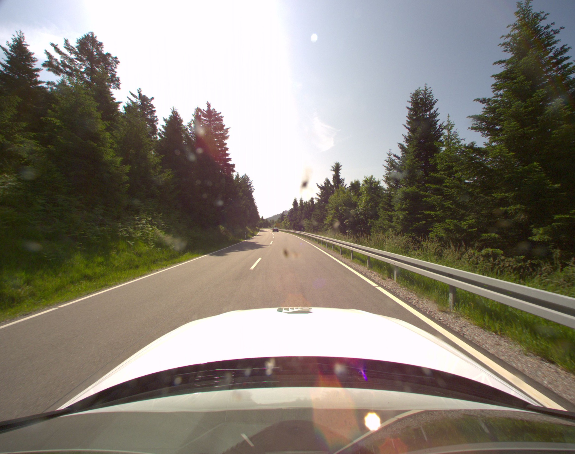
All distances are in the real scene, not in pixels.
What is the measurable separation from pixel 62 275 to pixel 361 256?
10.7 meters

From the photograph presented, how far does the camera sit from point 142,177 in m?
18.1

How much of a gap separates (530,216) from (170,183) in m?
24.7

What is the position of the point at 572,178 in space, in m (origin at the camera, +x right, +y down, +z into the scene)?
(11.05, -1.86, 8.47)

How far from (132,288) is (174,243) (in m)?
9.81

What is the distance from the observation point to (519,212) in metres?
8.95

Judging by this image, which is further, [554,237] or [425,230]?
[425,230]

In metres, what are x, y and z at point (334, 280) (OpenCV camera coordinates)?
(1.21, 1.52, 6.04)

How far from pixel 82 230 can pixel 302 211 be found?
7017 cm

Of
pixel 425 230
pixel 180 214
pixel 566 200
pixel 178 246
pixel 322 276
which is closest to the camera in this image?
pixel 322 276

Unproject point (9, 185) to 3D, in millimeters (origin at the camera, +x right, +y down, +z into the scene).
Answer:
(-10454, -1469, 7975)

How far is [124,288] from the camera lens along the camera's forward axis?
6122mm

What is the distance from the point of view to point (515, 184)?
28.3ft

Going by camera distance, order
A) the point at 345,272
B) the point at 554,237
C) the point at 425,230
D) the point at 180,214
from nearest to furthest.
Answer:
the point at 345,272, the point at 554,237, the point at 425,230, the point at 180,214

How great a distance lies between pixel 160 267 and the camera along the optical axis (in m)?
9.64

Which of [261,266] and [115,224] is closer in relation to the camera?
[261,266]

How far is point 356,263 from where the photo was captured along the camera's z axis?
349 inches

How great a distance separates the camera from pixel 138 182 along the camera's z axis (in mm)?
18728

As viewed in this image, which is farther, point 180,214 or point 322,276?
point 180,214

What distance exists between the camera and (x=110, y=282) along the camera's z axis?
6.98 m

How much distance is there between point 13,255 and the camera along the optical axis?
21.3 feet

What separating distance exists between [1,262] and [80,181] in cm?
751

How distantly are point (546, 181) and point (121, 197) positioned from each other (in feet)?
71.1
